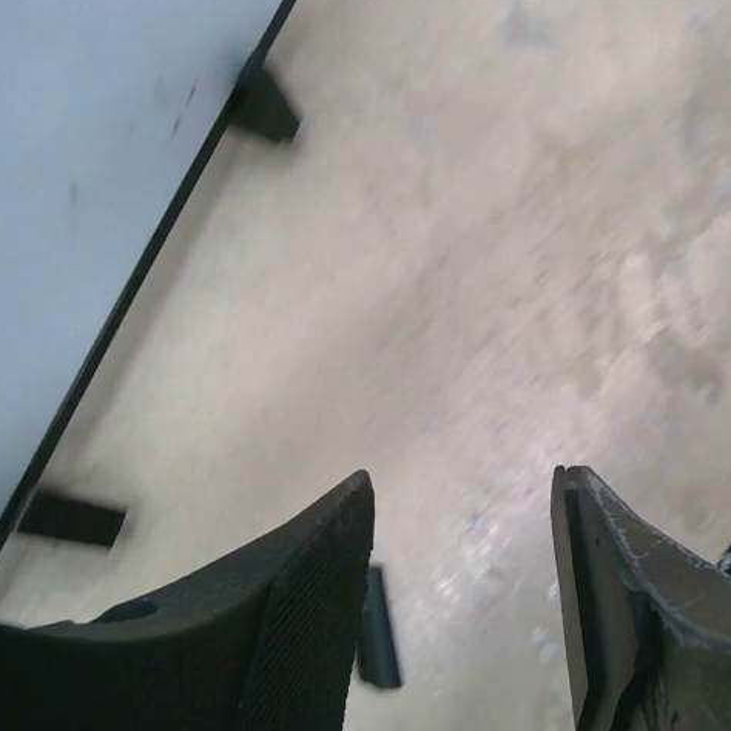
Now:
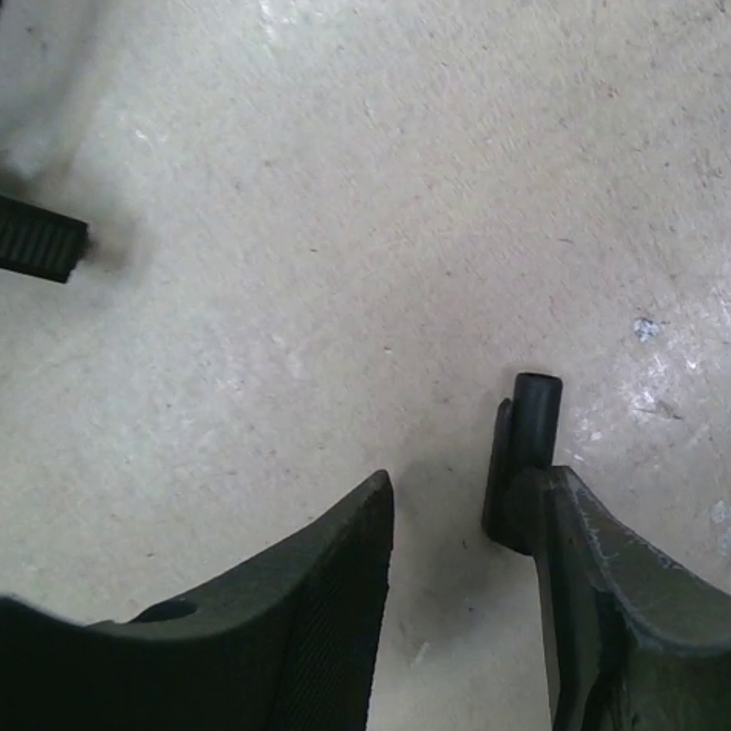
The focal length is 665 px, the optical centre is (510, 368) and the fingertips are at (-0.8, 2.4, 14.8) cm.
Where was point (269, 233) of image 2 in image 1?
[232, 500]
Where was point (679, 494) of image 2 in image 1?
[511, 627]
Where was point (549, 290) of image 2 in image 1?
[414, 511]
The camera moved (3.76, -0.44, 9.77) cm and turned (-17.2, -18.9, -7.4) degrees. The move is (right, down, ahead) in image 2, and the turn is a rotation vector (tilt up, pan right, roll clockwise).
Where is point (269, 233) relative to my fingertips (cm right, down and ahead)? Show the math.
Same point in image 1: (232, 500)
Lens distortion: small
With the camera's turn undone = (232, 500) rotated by (17.2, 18.9, 7.4) degrees = (467, 275)
Disparity in x = 467 − 269 = 198 px
Pixels from centre = 467 − 510 = -43 px
Depth = (focal length × move right − pixels from centre × move ahead) / disparity = (665 × 3.76 − (-43) × 9.77) / 198 = (2500.4 − (-420.11)) / 198 = 2920.51 / 198 = 14.8 cm
Right of the camera = (x − centre x) × depth / focal length = (269 − 510) × 14.8 / 665 = -5.4 cm
Down from the camera = (y − centre y) × depth / focal length = (233 − 368) × 14.8 / 665 = -3.0 cm
From the fingertips = (right, down, depth) − fingertips = (-5.4, -3.0, 14.8) − (-0.8, 2.4, 14.8) = (-4.6, -5.4, 0.0) cm
Would closing now pinch that exact spot? no
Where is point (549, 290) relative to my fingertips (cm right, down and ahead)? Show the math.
Same point in image 1: (414, 511)
Lens distortion: small
With the camera's turn undone = (414, 511) rotated by (17.2, 18.9, 7.4) degrees = (632, 309)
Disparity in x = 632 − 549 = 83 px
Pixels from centre = 632 − 510 = 122 px
Depth = (focal length × move right − pixels from centre × move ahead) / disparity = (665 × 3.76 − 122 × 9.77) / 83 = (2500.4 − 1191.94) / 83 = 1308.46 / 83 = 15.8 cm
Right of the camera = (x − centre x) × depth / focal length = (549 − 510) × 15.8 / 665 = 0.9 cm
Down from the camera = (y − centre y) × depth / focal length = (290 − 368) × 15.8 / 665 = -1.9 cm
From the fingertips = (right, down, depth) − fingertips = (0.9, -1.9, 15.8) − (-0.8, 2.4, 14.8) = (1.7, -4.3, 1.0) cm
Would closing now pinch that exact spot? no
